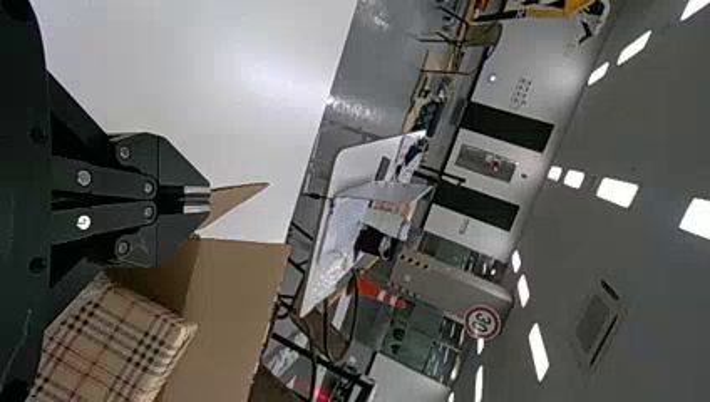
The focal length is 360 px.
### how wide the round sign is?
Somewhere near 0.41 m.

### The round sign — depth?
Roughly 4.66 m.

